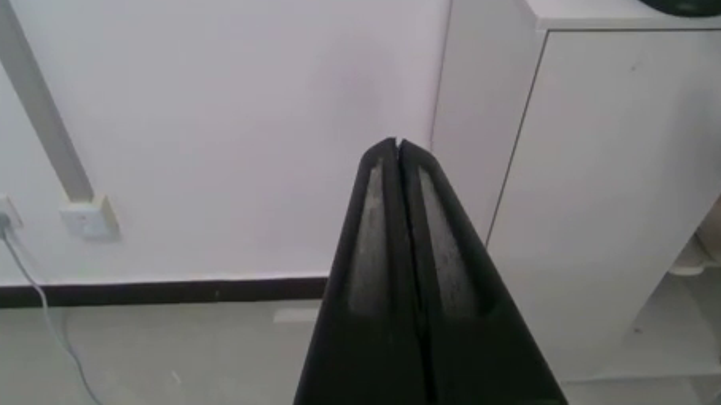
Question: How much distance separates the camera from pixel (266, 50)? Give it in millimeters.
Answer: 656 millimeters.

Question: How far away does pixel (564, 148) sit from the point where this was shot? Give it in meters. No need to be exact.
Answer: 0.46 meters.

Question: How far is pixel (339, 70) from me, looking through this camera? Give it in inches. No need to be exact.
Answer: 27 inches.

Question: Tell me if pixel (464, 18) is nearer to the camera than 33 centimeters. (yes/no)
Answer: No.

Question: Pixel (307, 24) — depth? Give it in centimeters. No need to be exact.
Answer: 64 centimeters.

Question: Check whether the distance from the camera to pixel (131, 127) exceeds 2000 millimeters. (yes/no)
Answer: No.

